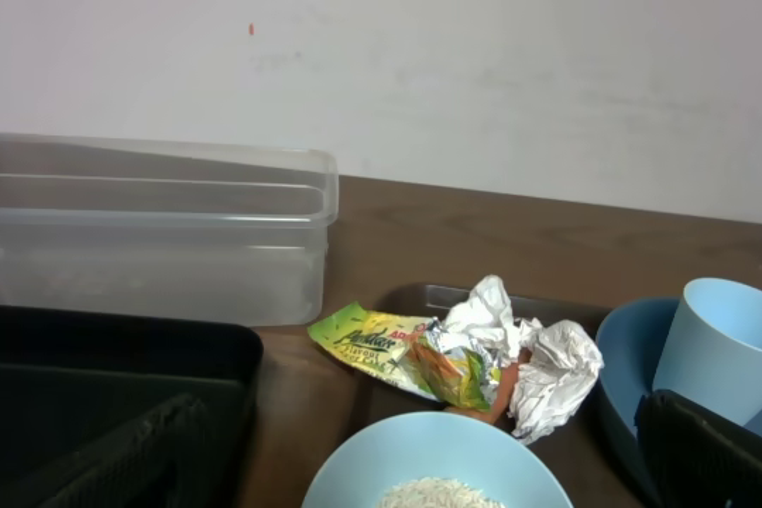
Operator: If the image is split into two equal columns numbered 0 and 1 from the right, which holds the black tray at (71, 371), column 1 or column 0?
Robot: column 1
Operator: Would the centre of the photo get closer to the black tray at (71, 371) if the black tray at (71, 371) were nudged slightly leftward?
Robot: no
Operator: If a tool sits on the right side of the light-blue cup at (738, 346) in the camera's view and pushes it sideways, will the light-blue cup at (738, 346) move away from the gripper?
Robot: no
Operator: Reading the camera's view from left to right, is the gripper reached after the light-blue cup at (738, 346)?
Robot: no
